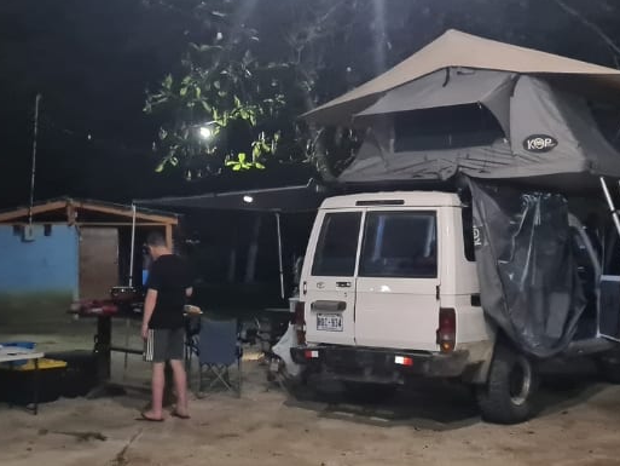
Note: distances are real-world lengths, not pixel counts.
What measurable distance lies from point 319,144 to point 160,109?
2.76 meters

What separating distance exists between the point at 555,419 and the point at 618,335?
5.15 feet

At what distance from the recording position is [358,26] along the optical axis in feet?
38.2

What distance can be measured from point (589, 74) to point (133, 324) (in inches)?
380

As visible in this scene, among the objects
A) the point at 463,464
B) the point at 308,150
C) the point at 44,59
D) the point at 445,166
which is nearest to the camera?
the point at 463,464

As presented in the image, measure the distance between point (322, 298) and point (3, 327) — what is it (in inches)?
376

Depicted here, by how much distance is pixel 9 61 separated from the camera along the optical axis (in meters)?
19.9

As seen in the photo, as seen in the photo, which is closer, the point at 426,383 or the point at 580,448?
the point at 580,448

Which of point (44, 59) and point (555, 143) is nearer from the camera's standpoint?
point (555, 143)

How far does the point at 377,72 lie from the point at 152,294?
5016 mm

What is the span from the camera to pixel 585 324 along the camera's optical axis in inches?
357

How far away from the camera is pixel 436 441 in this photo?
294 inches

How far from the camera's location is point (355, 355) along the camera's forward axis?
26.2 ft

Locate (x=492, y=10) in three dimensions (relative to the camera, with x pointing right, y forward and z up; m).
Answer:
(2.18, 11.37, 2.66)

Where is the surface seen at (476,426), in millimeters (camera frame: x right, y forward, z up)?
(1371, 7974, -1584)

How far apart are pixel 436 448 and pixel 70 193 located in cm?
1626

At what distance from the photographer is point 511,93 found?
8.04 meters

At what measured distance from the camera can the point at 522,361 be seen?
321 inches

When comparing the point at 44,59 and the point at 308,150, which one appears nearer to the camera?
the point at 308,150

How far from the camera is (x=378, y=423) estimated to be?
8.19 m

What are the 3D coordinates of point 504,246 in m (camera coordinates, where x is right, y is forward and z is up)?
(1.59, 7.87, -0.11)

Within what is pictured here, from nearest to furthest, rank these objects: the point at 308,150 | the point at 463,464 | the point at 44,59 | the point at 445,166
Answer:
the point at 463,464 → the point at 445,166 → the point at 308,150 → the point at 44,59

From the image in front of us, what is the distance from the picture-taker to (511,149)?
7.85 metres
